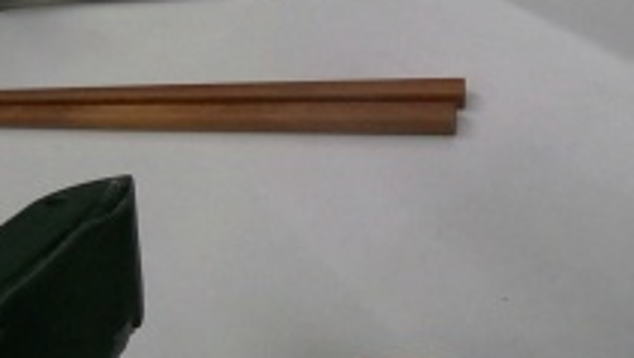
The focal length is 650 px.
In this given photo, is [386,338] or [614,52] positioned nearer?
[386,338]

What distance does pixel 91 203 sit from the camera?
7.5cm

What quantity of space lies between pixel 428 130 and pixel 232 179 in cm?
5.5

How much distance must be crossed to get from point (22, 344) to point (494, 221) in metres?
0.114

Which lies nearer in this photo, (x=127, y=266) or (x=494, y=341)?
(x=127, y=266)

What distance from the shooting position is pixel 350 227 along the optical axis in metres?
0.162

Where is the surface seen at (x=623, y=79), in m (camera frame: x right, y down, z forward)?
(0.085, -0.027, 0.171)

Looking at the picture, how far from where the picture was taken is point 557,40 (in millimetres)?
187

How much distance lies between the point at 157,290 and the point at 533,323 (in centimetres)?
8.9

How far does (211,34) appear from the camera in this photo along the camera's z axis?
0.227 m

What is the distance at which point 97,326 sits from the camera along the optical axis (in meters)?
0.074

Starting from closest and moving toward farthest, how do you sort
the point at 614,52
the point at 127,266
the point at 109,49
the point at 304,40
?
the point at 127,266
the point at 614,52
the point at 304,40
the point at 109,49

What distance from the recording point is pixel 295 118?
0.603ft

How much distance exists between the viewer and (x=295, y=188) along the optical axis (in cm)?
17.5

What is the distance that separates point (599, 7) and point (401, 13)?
6.2 cm

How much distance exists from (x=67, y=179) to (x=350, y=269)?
0.093m

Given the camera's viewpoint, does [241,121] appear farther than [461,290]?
Yes

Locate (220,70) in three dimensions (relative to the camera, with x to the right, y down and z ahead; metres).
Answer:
(-0.030, -0.035, 0.214)

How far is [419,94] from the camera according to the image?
17.5 centimetres

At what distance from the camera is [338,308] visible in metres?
0.149

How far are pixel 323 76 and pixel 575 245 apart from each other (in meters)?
0.092

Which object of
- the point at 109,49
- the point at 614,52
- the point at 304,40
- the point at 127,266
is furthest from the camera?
the point at 109,49

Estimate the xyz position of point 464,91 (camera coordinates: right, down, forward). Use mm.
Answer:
(40, -24, 173)
